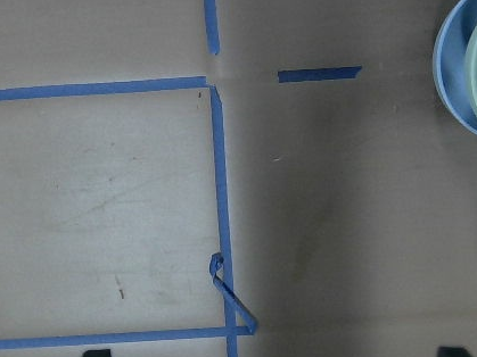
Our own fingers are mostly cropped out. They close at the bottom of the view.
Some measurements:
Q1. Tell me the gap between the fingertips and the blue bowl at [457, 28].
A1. Something like 34.0 cm.

